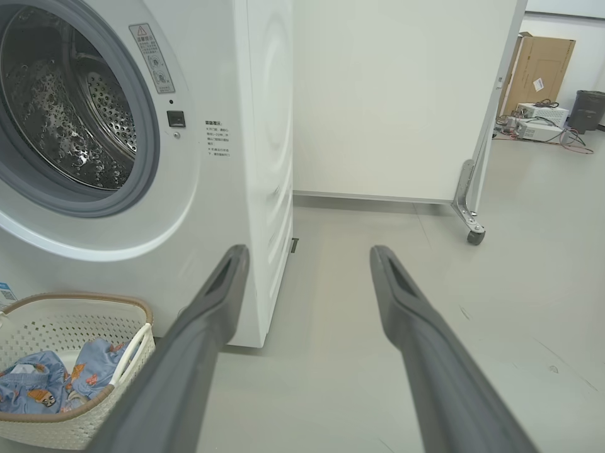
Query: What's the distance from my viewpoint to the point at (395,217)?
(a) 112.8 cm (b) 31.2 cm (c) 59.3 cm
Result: (a)
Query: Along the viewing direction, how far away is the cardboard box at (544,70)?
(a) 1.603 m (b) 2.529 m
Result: (b)
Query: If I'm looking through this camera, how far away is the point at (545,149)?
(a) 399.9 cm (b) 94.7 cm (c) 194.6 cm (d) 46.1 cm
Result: (c)
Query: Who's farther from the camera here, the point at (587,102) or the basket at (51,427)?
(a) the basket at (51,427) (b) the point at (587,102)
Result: (b)
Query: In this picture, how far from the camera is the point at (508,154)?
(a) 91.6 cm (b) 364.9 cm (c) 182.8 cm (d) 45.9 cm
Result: (c)
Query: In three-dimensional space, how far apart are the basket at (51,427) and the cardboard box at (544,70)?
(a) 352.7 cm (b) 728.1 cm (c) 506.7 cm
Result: (a)
